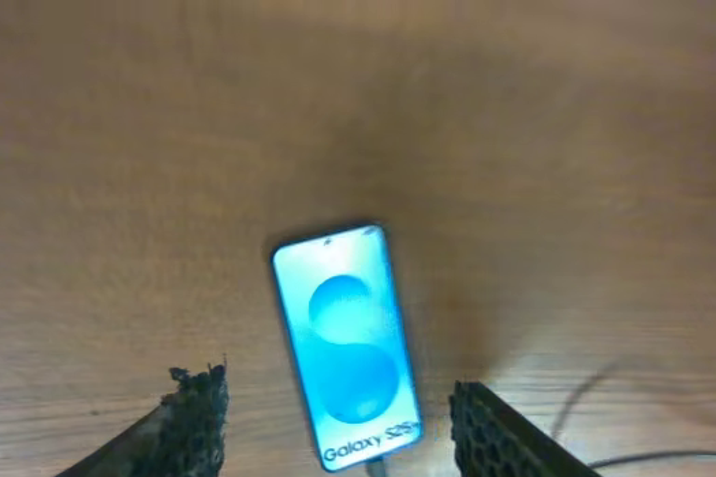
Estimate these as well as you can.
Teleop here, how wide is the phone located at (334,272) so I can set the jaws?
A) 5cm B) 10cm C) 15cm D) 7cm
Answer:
D
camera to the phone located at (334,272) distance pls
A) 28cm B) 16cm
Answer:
A
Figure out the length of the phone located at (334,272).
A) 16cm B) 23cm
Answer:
A
